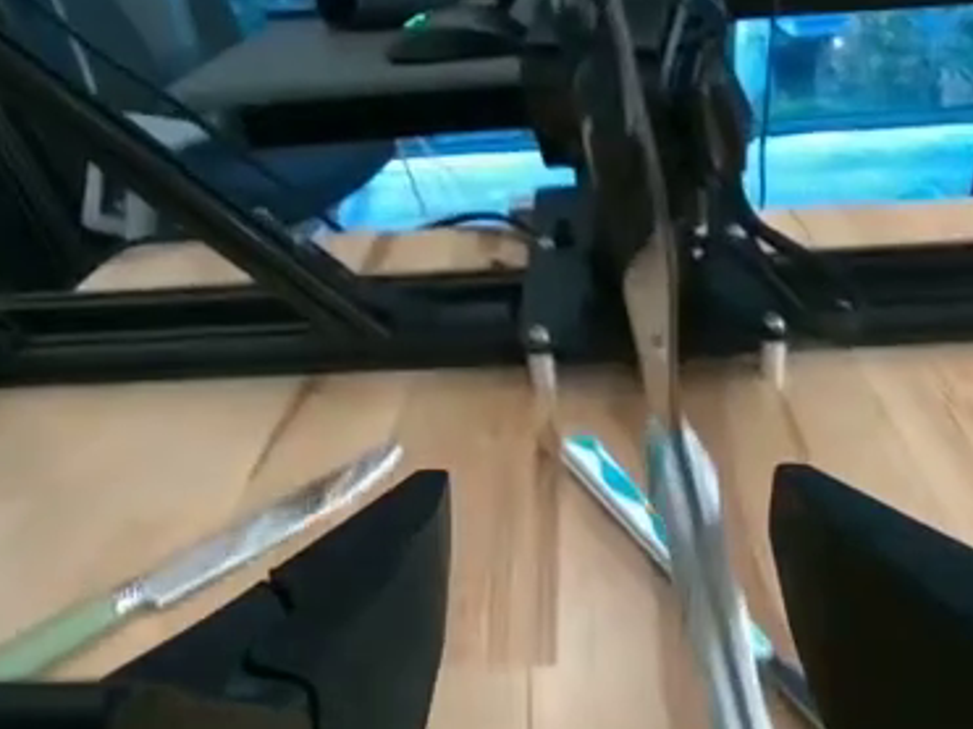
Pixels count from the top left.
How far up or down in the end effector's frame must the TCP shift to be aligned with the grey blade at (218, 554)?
Down: 123 millimetres.

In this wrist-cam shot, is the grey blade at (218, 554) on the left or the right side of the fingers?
Left.

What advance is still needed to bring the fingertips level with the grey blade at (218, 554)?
About 173 millimetres.

